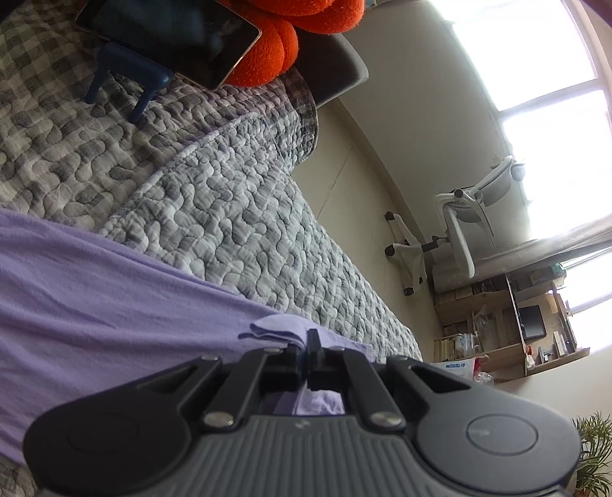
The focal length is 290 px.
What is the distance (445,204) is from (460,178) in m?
0.588

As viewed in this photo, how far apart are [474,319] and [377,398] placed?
2417mm

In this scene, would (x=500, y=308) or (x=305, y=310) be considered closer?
(x=305, y=310)

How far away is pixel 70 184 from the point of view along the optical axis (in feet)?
0.500

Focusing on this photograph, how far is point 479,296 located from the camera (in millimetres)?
2004

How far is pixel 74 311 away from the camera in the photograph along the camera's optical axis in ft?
0.411

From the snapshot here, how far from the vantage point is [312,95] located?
0.486 meters

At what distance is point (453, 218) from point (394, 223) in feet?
1.556

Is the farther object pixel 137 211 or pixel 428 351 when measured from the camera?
pixel 428 351

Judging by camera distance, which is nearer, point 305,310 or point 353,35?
point 305,310

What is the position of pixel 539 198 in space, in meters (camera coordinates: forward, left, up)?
(1.652, -1.916, 0.571)

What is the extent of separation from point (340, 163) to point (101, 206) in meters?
1.566

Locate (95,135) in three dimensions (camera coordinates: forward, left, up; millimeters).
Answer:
(173, 171, 112)

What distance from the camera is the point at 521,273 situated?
6.466ft

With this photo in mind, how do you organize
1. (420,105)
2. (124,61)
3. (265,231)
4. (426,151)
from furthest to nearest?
1. (426,151)
2. (420,105)
3. (265,231)
4. (124,61)

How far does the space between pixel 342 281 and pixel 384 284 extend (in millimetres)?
1207

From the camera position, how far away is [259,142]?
13.78 inches

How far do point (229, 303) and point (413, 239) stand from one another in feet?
5.949

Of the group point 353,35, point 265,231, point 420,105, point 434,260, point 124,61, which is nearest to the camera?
point 124,61

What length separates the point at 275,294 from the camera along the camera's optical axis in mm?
269

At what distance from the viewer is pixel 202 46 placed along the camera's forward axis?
0.178 meters

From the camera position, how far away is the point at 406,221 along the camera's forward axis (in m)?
2.190

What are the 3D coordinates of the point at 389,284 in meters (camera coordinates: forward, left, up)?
(1.580, -0.502, -0.081)
